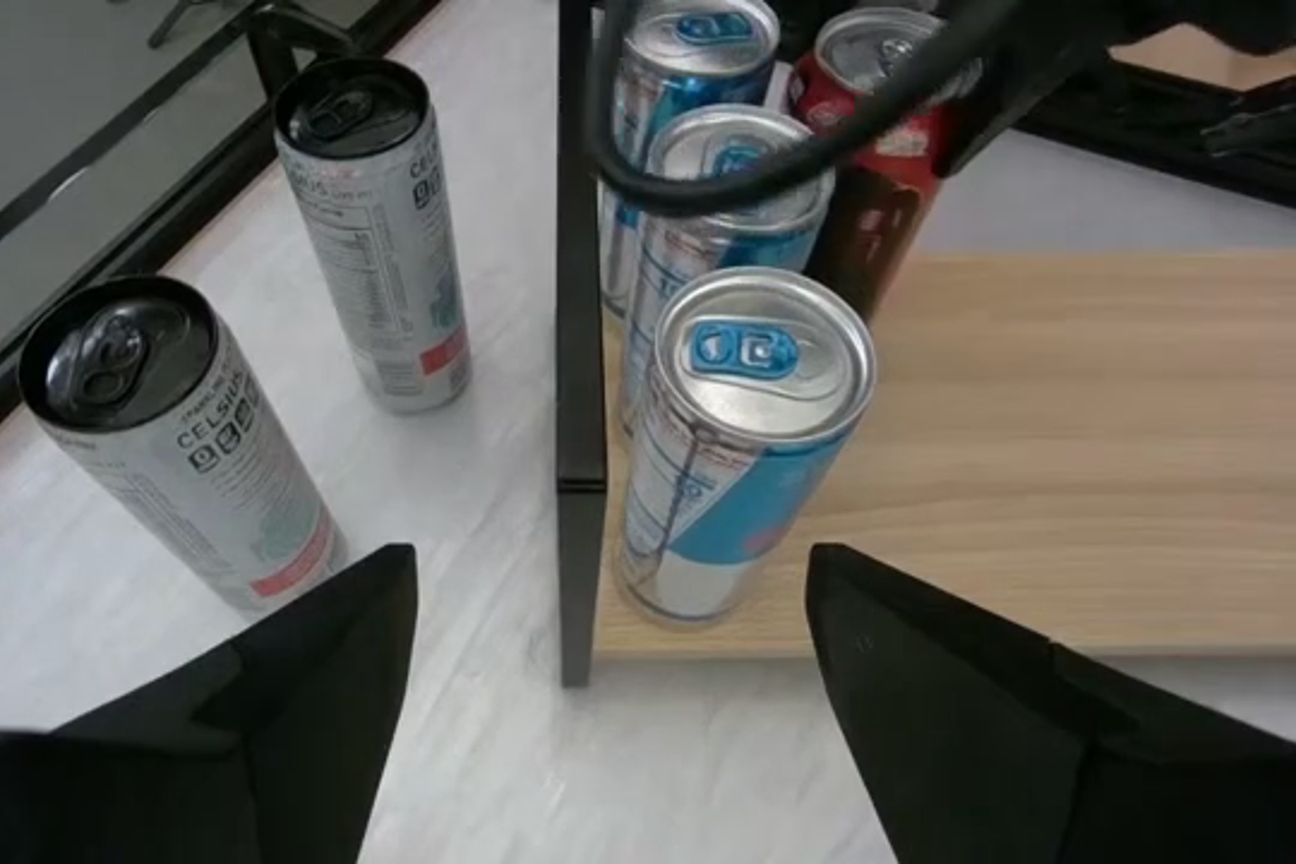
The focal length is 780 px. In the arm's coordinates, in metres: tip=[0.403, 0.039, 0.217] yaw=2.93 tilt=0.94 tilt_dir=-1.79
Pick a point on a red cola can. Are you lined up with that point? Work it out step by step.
Red cola can: at (872, 37)
Where the gripper would land if lowered vertically: (558, 813)
Offset right in the picture ≈ 0.104 m
Offset up in the picture ≈ 0.213 m
Picture right, in the arm's axes = (cos(yaw), sin(yaw)) = (cos(2.93), sin(2.93)) = (-0.978, 0.210)
Picture up, in the arm's axes = (-sin(yaw), cos(yaw)) = (-0.210, -0.978)
Move = offset right * picture right + offset up * picture up = 0.104 * (-0.978, 0.210) + 0.213 * (-0.210, -0.978) = (-0.146, -0.186) m
Goal = tip + move = (0.403, 0.039) + (-0.146, -0.186) = (0.257, -0.147) m
Length of the move = sqrt((-0.146)^2 + (-0.186)^2) = 0.236 m
Lined up (within 0.02 m)? 0.236 >= 0.02, so no
